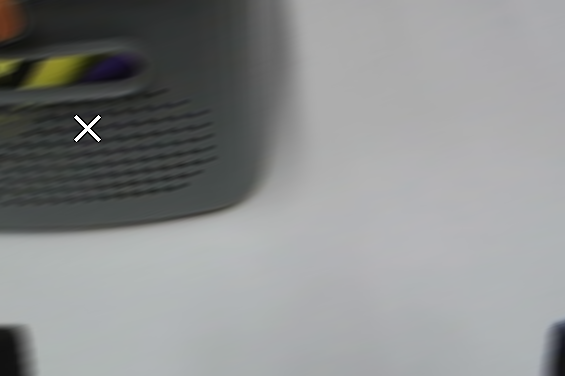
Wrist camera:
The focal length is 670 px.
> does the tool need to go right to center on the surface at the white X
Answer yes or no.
no
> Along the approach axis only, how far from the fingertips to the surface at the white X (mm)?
245
